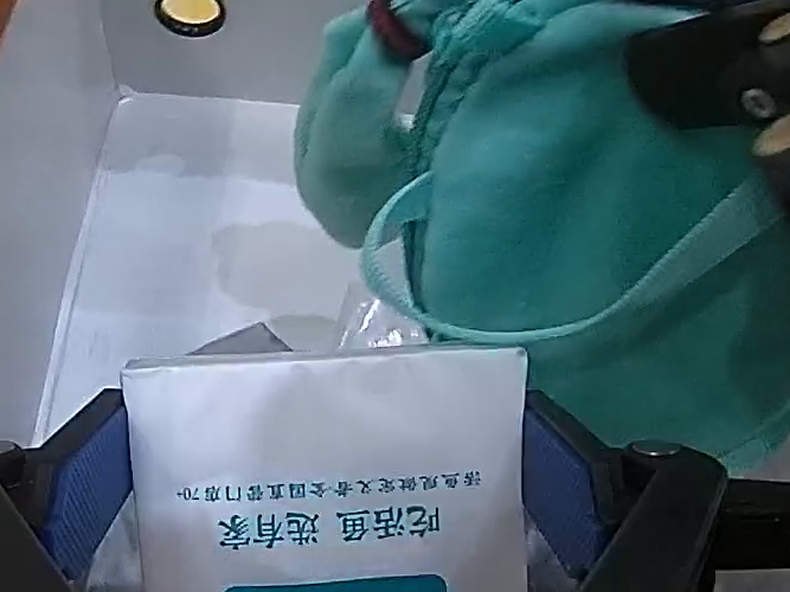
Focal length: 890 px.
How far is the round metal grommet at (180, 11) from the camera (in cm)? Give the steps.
Physical size: about 2.4 cm
Opposite edges: (153, 11), (225, 11)
Size in pixels = 225 - 153 = 72 px
Depth = focal length * physical size / size in pixels = 890 * 2.4 / 72 = 29.7 cm
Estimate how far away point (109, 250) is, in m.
0.281
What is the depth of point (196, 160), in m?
0.301
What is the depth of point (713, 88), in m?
0.125
